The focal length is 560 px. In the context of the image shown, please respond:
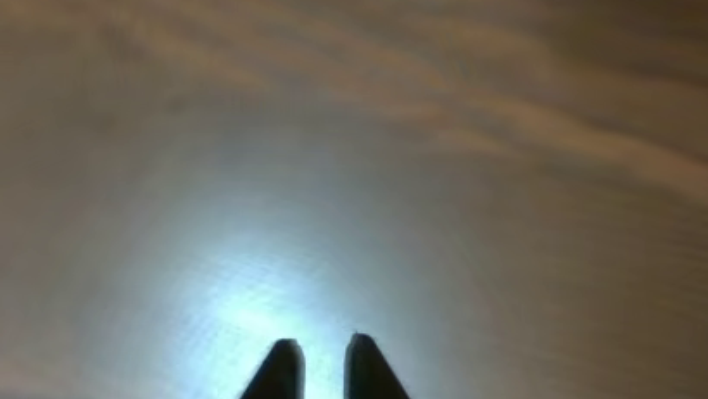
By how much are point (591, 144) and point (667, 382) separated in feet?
0.350

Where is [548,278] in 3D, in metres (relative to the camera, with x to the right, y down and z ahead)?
(0.083, 0.034, 0.247)

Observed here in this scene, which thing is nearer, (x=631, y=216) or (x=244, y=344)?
(x=631, y=216)

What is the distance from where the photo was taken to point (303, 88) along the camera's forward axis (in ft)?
0.813

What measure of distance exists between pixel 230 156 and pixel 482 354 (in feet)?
0.476

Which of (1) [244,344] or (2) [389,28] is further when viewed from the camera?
(1) [244,344]

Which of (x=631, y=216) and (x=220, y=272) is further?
(x=220, y=272)

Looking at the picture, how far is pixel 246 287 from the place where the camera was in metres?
0.267

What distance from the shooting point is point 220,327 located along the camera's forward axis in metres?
0.272

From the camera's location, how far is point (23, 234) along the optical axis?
0.280 m

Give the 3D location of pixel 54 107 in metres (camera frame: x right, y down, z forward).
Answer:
(-0.148, -0.045, 0.266)

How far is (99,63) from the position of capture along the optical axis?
0.259 metres

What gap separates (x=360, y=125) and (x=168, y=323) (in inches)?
5.39

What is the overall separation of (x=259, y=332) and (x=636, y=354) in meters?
0.167

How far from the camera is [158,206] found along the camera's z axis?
0.875 feet

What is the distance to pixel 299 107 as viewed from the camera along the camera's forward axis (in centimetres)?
25.0

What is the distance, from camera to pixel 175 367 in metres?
0.279

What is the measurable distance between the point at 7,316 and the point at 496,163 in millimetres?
261

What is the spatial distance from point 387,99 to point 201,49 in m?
0.089

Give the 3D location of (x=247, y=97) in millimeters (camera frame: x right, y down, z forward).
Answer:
(-49, -47, 252)

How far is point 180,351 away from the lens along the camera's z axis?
0.910 ft
